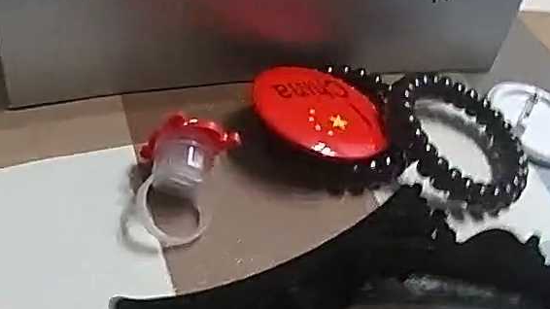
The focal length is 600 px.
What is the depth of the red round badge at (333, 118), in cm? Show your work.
Actual size ~ 4.3 cm
Edges: (253, 84), (388, 142)
Size in pixels = sqrt((388 - 253)**2 + (142 - 84)**2) = 147 px
Depth = focal length * actual size / size in pixels = 600 * 4.3 / 147 = 17.6 cm
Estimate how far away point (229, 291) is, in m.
0.137
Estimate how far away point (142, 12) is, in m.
0.161
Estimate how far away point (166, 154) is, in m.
0.151
